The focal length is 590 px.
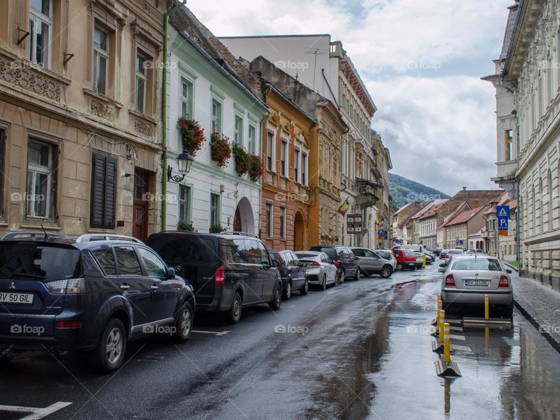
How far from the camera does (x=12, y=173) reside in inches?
457

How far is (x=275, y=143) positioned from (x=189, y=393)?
24.6 meters

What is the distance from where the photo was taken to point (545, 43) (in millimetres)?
23742

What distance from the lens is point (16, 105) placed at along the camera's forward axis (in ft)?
38.3

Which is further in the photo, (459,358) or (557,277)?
(557,277)

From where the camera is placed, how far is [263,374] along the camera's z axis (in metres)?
7.66

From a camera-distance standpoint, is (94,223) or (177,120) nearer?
(94,223)

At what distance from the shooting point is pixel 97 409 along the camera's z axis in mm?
5914

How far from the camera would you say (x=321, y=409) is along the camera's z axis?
6.04m

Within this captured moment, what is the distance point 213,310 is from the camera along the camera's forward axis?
1170 cm

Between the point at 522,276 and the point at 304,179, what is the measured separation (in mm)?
13725

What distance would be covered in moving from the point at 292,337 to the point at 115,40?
9.29 metres

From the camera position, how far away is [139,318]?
8394 mm

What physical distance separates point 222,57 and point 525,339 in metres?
19.7

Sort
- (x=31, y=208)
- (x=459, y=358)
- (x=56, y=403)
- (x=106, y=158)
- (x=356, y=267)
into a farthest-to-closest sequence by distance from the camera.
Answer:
(x=356, y=267) → (x=106, y=158) → (x=31, y=208) → (x=459, y=358) → (x=56, y=403)

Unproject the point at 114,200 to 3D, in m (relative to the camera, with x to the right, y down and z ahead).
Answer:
(-4.26, -0.25, 15.30)

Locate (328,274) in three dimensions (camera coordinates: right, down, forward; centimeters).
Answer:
(197, 262, 2418)

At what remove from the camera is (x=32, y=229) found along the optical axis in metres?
12.1

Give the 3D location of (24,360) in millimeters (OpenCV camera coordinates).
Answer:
(-3510, 2075, 8172)

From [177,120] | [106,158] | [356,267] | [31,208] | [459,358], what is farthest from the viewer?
[356,267]

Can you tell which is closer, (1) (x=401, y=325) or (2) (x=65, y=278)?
(2) (x=65, y=278)

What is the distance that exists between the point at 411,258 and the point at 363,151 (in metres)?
17.4

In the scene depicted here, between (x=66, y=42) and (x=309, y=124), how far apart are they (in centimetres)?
2509
